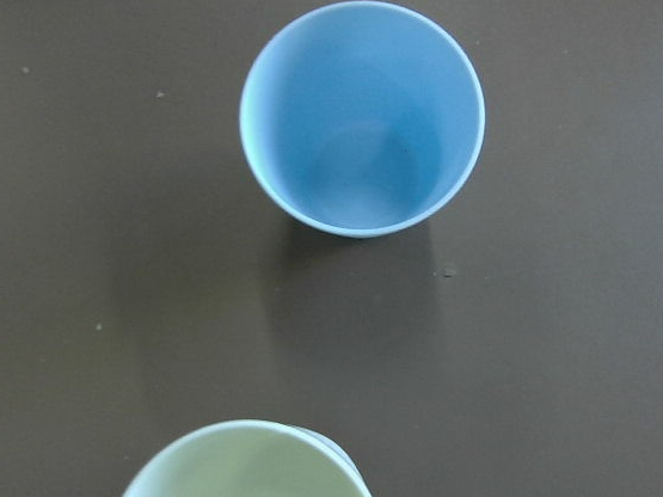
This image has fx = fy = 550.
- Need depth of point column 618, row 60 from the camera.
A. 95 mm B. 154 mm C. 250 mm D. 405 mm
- C
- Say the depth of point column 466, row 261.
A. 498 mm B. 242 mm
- B
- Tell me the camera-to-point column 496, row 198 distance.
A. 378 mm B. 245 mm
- B
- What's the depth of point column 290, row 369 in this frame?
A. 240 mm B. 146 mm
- A
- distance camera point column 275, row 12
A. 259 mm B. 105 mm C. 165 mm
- A
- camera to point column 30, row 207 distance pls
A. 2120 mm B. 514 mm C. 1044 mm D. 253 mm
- D
